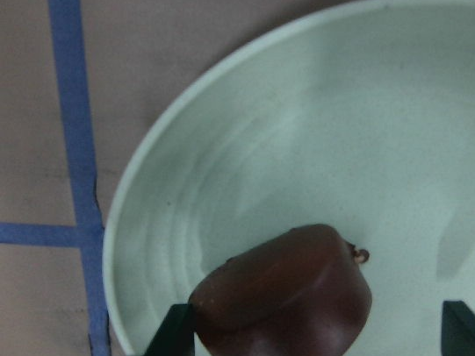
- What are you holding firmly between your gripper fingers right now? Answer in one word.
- Nothing
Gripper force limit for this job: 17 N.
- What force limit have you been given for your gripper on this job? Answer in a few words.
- 17 N
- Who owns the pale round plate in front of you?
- Can't tell from the photo
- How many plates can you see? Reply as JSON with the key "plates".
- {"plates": 1}
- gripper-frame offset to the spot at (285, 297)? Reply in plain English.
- Roughly 1.2 centimetres to the left, 2.0 centimetres up and 3.1 centimetres back.
